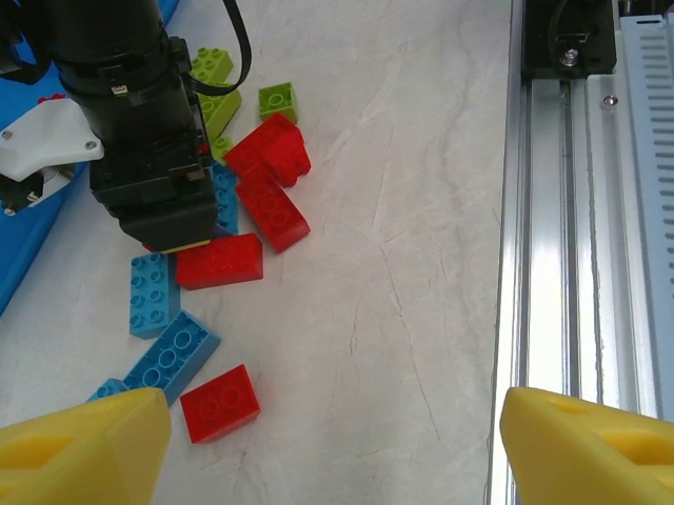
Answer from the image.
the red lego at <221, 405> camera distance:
26 centimetres
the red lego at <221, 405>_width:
5 centimetres
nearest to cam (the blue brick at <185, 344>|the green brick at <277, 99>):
the blue brick
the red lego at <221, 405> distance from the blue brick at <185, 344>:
6 centimetres
